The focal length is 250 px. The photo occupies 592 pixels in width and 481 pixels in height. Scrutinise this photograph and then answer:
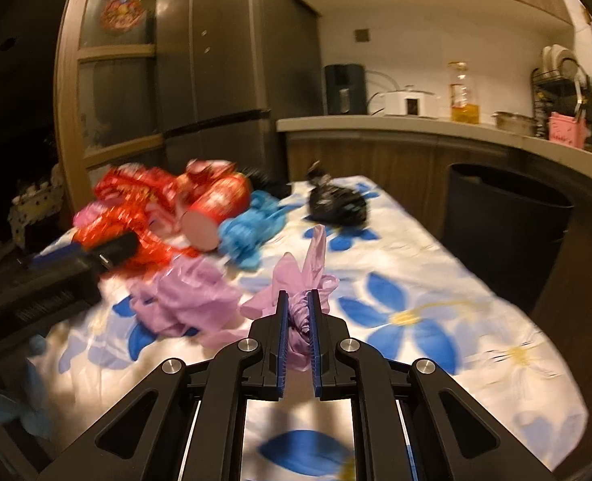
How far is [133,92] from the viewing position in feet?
3.334

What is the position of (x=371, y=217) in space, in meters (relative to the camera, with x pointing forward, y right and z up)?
(0.350, 0.111, 0.034)

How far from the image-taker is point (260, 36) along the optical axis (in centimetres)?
72.8

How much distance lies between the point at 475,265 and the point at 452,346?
0.582 ft

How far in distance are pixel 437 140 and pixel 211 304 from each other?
88.3 cm

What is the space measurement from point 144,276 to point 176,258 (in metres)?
0.046

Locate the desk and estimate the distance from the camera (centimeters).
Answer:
(442,304), 17.3 centimeters

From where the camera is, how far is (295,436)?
0.345 feet

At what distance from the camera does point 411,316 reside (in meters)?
0.168

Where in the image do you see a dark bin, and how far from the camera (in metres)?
(503, 231), 0.210 metres

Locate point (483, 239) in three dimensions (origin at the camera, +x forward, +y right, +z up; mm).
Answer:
(239, 230, 0)

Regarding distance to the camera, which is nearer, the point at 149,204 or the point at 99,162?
the point at 149,204

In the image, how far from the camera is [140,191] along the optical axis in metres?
0.275

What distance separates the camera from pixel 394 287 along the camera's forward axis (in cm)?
19.9

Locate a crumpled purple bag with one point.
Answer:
(301,324)

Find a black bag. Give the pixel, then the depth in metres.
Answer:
(337, 203), 0.299 metres

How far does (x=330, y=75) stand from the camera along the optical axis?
1.044 metres

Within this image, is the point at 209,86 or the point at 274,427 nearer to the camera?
the point at 274,427

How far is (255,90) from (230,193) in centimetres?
74.8

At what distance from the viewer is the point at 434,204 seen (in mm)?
822

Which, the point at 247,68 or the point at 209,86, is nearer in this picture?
the point at 247,68
